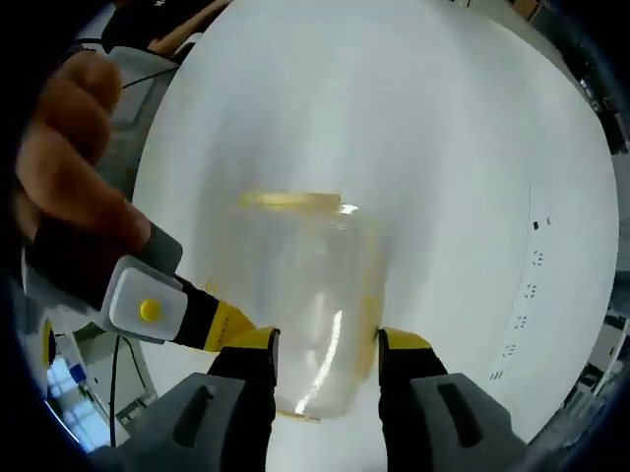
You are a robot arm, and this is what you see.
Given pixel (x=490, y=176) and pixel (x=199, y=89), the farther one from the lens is pixel (x=199, y=89).
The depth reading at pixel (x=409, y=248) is 182 mm.
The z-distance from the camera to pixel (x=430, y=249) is 179 mm.
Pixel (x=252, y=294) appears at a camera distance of 201 mm.
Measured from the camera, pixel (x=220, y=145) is 205 mm away.
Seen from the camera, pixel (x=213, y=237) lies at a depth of 209 mm.
